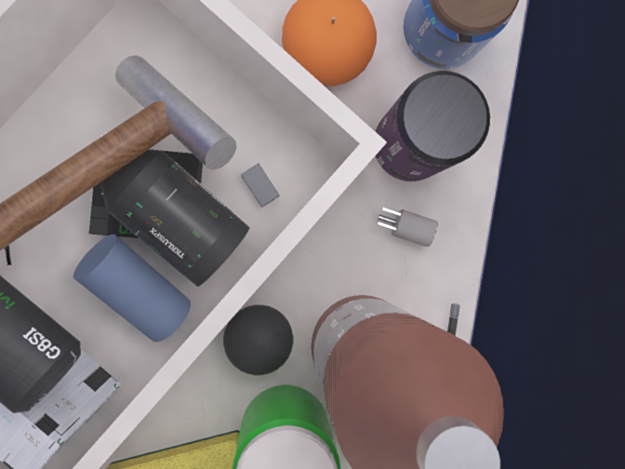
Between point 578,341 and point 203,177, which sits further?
point 578,341

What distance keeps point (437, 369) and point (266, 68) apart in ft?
0.858

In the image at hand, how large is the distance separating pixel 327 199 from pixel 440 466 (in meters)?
0.227

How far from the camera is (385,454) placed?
0.978ft

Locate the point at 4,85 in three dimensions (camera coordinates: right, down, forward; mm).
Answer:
(-236, -114, 506)

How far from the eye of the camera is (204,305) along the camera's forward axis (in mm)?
558

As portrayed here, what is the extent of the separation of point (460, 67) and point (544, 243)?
0.682m

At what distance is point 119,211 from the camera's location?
471mm

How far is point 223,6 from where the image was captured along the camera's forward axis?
1.465 ft

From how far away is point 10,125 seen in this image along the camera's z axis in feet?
1.812

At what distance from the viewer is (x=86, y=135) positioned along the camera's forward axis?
555 mm

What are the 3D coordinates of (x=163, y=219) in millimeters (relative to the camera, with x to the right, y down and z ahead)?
(-106, -11, 467)

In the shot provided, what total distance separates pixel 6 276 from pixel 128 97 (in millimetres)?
181

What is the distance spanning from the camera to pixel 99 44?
1.829 feet

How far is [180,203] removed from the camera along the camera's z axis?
0.470 metres
